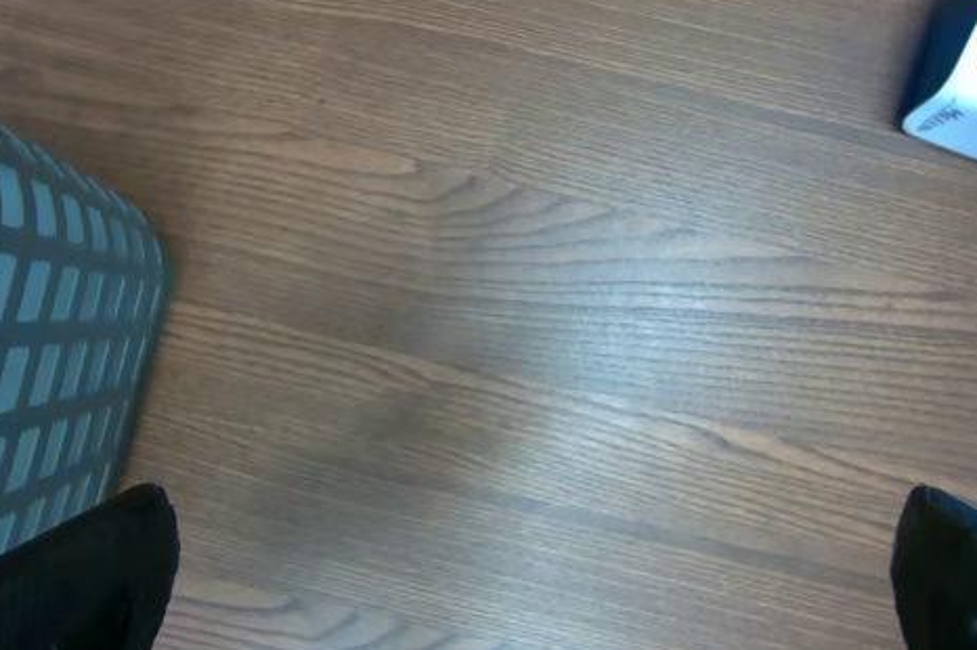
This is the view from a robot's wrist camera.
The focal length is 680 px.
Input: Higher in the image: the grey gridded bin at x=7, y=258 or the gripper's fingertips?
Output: The grey gridded bin at x=7, y=258
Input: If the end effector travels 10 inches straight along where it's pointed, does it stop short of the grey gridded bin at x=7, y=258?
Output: No
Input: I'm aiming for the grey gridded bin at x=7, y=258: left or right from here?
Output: left
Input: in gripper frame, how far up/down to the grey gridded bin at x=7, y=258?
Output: Down by 1.0 inches
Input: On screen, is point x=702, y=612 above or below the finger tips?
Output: Below
